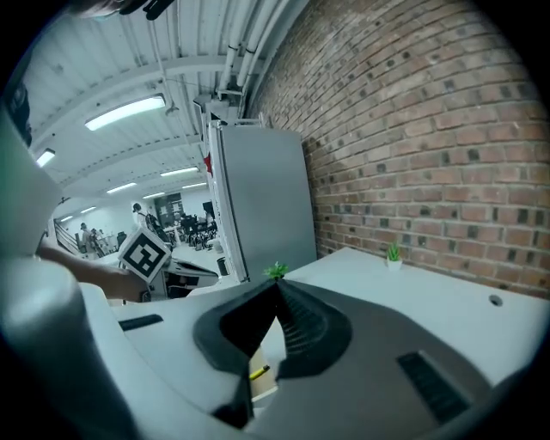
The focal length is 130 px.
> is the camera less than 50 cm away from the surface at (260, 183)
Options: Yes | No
No
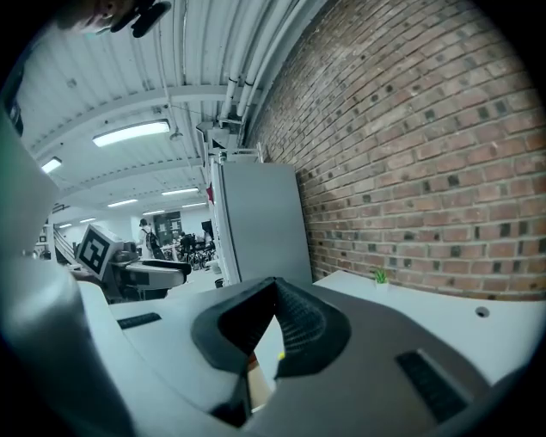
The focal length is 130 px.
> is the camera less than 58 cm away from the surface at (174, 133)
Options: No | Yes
No
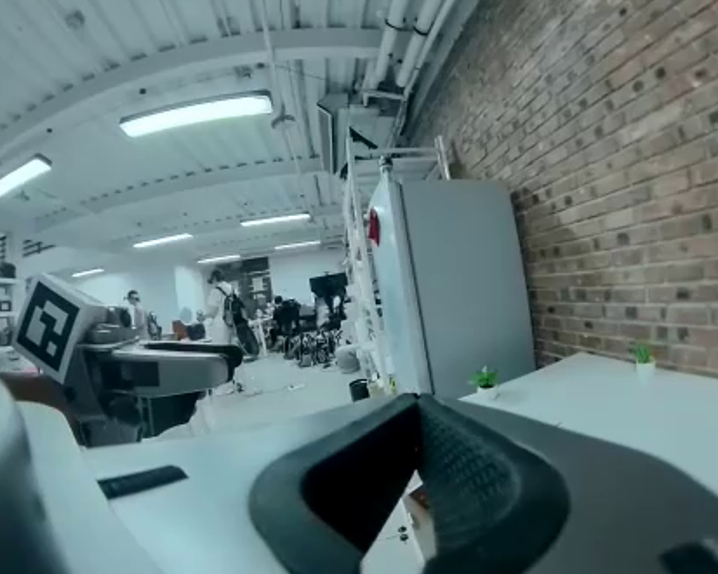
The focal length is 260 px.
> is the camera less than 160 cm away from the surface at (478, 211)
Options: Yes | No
Yes
